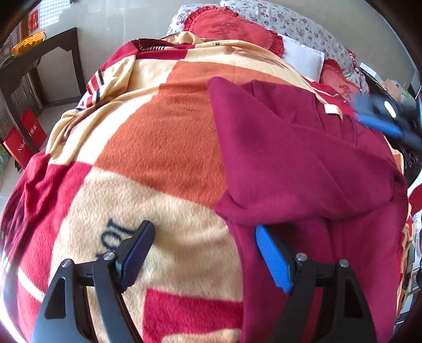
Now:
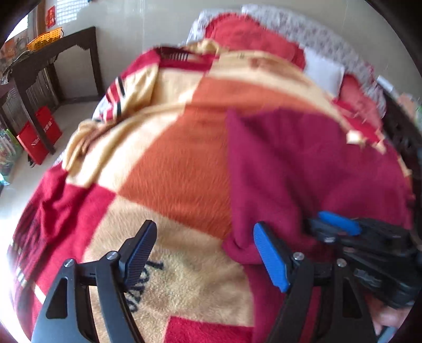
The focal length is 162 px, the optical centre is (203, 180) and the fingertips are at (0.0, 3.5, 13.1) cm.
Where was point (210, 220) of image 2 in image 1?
[181, 183]
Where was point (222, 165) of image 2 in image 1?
[192, 133]
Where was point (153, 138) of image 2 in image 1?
[127, 115]
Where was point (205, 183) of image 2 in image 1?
[175, 150]
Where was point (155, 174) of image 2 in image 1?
[128, 145]
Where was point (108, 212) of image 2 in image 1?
[84, 183]
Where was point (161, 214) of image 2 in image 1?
[133, 180]
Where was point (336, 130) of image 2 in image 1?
[313, 100]
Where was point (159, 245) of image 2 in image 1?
[132, 211]
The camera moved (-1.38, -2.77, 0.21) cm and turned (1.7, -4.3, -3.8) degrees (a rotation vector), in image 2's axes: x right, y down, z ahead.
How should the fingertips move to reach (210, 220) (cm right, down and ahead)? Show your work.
Same point in image 1: (181, 183)
Lens distortion: small
Without the rotation = (181, 183) rotated by (-1.7, 4.3, 3.8) degrees = (193, 187)
Shift in y = 187 - 220 = -33 px
Pixels from centre = 187 - 180 = 7 px
Depth = (focal length * move down - pixels from centre * move ahead) / shift = (162 * (-2.77) - 7 * 0.21) / (-33) = (-448.74 - 1.47) / (-33) = -450.21 / (-33) = 13.6 cm
Right of the camera = (x - centre x) * depth / focal length = (210 - 203) * 13.6 / 162 = 0.6 cm
Down from the camera = (y - centre y) * depth / focal length = (220 - 180) * 13.6 / 162 = 3.4 cm
Offset = (right, down, depth) - fingertips = (0.6, 3.4, 13.6) - (0.0, 3.5, 13.1) = (0.6, -0.1, 0.5) cm
Would the fingertips close on that exact spot? maybe
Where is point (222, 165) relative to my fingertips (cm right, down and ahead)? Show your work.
Same point in image 1: (192, 133)
Lens distortion: small
Without the rotation = (192, 133) rotated by (-1.7, 4.3, 3.8) degrees = (207, 138)
Shift in y = 138 - 165 = -27 px
Pixels from centre = 138 - 180 = -42 px
Depth = (focal length * move down - pixels from centre * move ahead) / shift = (162 * (-2.77) - (-42) * 0.21) / (-27) = (-448.74 - (-8.82)) / (-27) = -439.92 / (-27) = 16.3 cm
Right of the camera = (x - centre x) * depth / focal length = (222 - 203) * 16.3 / 162 = 1.9 cm
Down from the camera = (y - centre y) * depth / focal length = (165 - 180) * 16.3 / 162 = -1.5 cm
Offset = (right, down, depth) - fingertips = (1.9, -1.5, 16.3) - (0.0, 3.5, 13.1) = (1.9, -5.0, 3.2) cm
Would the fingertips close on that exact spot? no
